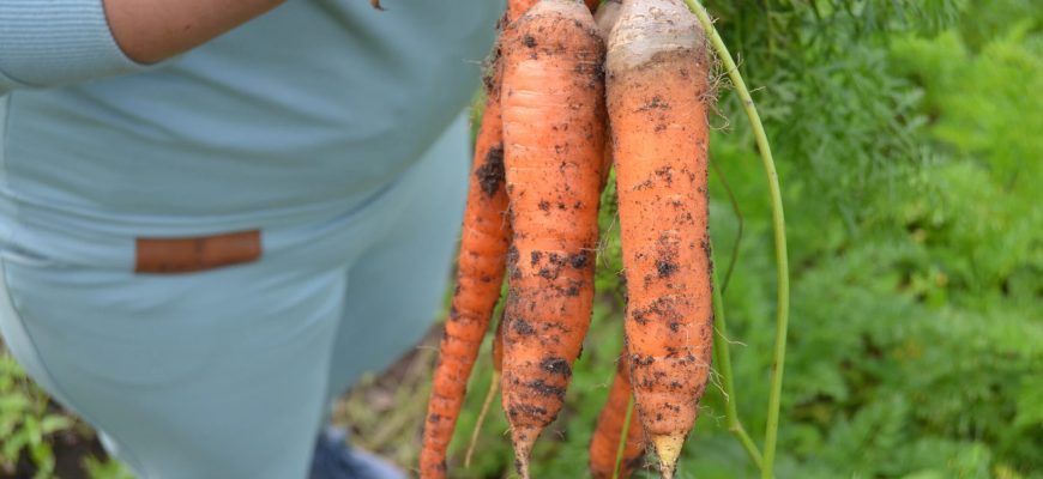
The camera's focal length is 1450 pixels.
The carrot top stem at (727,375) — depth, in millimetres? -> Roughly 663mm.
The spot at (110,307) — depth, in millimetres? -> Roughly 801mm.
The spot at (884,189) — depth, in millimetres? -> Roughly 991mm.
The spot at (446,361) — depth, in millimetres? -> Roughly 780mm.
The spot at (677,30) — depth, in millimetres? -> Roughly 642mm.
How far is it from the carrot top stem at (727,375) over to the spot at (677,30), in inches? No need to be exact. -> Roughly 6in.
